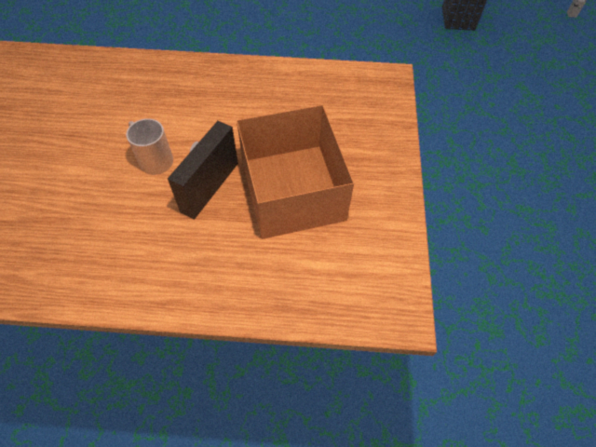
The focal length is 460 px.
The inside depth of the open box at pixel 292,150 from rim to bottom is 5.0 in.
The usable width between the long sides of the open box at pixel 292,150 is 6.9 in.
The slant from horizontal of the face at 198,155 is 0°.
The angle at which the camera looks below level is 59°.
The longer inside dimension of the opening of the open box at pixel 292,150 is 8.0 in.
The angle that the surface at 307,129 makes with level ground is 90°.
